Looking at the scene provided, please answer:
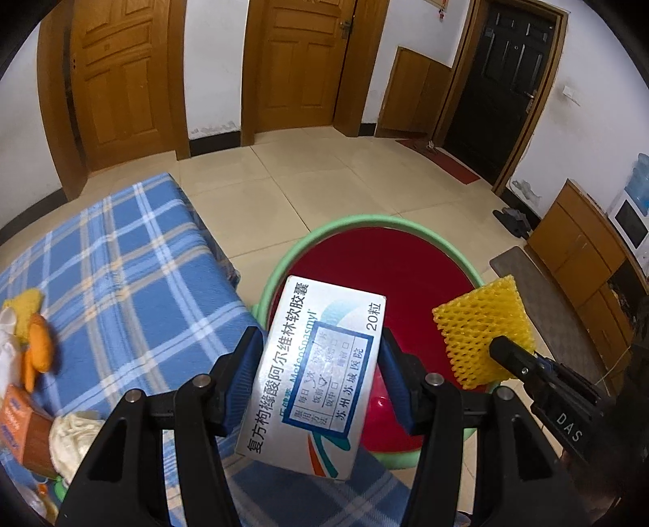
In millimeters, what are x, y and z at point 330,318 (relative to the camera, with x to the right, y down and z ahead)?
(4, 22, 109)

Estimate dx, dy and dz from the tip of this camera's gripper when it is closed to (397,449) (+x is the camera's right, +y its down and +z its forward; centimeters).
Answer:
(5.8, 10.3, 1.5)

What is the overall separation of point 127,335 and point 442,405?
0.627 ft

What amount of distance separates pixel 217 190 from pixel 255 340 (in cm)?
125.5

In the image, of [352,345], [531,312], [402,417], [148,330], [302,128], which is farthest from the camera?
[302,128]

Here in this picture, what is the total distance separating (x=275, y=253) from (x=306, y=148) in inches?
39.39

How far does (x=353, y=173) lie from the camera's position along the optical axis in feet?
4.733

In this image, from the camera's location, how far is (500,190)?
168.7 cm

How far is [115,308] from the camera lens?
145mm

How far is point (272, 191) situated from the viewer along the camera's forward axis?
3.970 ft

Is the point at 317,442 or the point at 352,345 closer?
the point at 317,442

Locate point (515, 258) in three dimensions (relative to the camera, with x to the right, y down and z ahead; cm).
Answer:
(118.0, -5.8, 118.3)

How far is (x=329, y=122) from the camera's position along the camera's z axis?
193.5 centimetres

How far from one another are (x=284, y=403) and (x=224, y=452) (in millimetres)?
68

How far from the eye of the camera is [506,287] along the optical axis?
15.9 centimetres

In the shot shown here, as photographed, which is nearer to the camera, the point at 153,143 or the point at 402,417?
the point at 402,417

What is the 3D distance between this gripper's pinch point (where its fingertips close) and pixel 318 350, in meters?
0.033

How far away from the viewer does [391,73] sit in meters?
1.485

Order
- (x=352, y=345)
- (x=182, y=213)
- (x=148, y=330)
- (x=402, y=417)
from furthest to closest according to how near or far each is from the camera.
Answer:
(x=182, y=213) → (x=148, y=330) → (x=352, y=345) → (x=402, y=417)

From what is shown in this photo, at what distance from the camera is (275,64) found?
4.266 ft

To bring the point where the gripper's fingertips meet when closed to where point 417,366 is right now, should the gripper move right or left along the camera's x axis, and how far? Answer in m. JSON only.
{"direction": "right", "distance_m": 0.036}

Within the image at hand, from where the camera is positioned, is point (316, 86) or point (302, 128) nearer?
point (316, 86)

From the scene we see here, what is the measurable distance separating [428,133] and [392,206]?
1.548 metres

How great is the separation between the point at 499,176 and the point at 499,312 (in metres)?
2.214

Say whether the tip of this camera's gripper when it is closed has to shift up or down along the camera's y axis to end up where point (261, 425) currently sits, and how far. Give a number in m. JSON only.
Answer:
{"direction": "down", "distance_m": 0.025}

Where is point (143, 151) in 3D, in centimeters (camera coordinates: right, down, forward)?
(-126.8, -83.6, 129.3)

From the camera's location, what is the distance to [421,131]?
210.2cm
